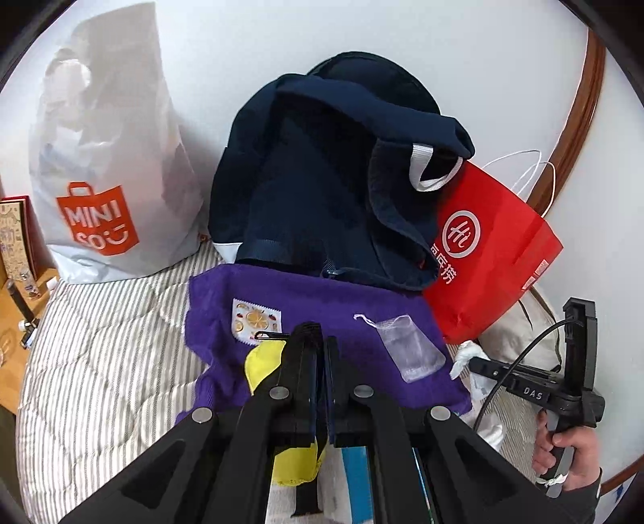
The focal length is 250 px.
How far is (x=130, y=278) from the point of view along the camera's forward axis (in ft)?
0.865

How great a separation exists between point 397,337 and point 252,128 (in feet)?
1.170

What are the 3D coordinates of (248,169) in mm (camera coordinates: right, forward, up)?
(-95, 308, 152)

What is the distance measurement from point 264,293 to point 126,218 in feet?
0.635

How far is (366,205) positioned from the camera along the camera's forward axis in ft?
1.241

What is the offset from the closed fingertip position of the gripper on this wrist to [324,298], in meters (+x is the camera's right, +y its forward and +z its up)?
(0.009, 0.218, 0.008)

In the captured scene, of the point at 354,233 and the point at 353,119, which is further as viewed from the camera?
the point at 354,233

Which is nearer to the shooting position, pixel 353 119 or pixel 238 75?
pixel 353 119

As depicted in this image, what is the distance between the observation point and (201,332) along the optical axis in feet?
0.713

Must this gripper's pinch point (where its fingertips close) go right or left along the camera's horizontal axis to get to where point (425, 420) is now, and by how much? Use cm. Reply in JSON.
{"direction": "right", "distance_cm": 3.3}

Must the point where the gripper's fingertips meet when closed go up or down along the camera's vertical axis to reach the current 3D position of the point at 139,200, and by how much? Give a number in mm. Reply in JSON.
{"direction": "up", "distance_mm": 111}

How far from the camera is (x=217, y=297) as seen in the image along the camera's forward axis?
10.24 inches

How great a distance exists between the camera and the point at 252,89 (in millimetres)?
275

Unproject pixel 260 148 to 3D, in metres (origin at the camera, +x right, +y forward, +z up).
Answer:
(-0.079, 0.296, 0.179)

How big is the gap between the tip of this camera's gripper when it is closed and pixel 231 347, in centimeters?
14.8

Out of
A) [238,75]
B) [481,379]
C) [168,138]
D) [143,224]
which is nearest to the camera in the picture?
[168,138]

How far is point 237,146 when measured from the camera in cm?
28.1

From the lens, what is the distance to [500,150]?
1.265 ft

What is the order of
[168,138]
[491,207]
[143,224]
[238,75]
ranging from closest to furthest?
[168,138] → [143,224] → [238,75] → [491,207]

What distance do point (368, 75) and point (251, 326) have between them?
14.86 inches

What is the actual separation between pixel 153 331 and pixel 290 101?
0.312 m

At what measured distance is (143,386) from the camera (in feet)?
0.624

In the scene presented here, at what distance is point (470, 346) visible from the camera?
24.5cm

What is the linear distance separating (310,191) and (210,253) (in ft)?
0.588

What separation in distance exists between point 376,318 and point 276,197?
0.234 meters

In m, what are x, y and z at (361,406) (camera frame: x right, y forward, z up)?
(0.013, 0.069, -0.039)

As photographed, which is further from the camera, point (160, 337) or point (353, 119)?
point (160, 337)
